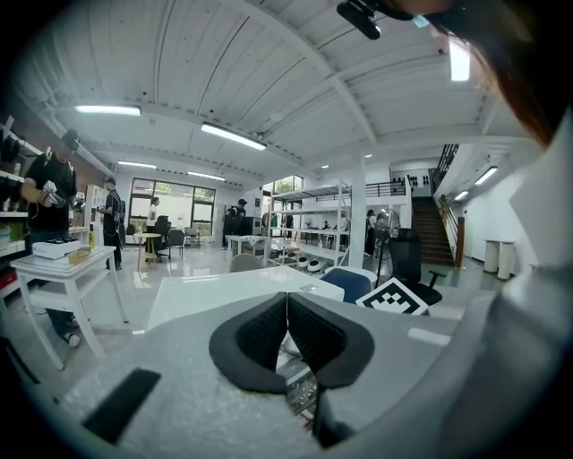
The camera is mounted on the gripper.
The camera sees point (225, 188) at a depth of 15.3 ft.
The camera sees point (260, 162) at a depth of 12.5 ft.
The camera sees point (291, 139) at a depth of 8.6 ft.
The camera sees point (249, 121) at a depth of 6.8 ft.
